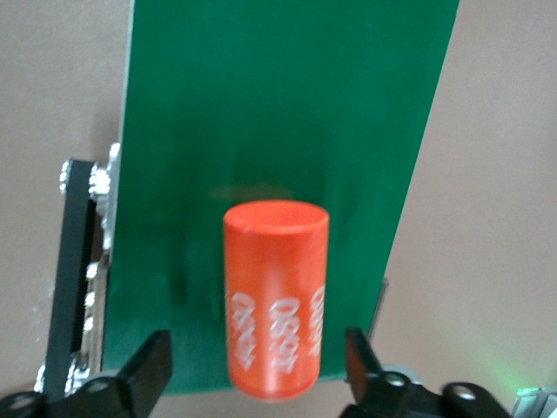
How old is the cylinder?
Can't tell from the photo.
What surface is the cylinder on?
It is on a flat green surface.
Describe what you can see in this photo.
An orange cylinder with white markings is on a green surface, with a plain pale beige area on either side. A black strip and some shiny metal parts run along the left edge of the green area. Two dark gripper fingers reach in from the bottom of the view.
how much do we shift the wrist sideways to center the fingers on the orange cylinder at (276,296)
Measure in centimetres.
right 0.8
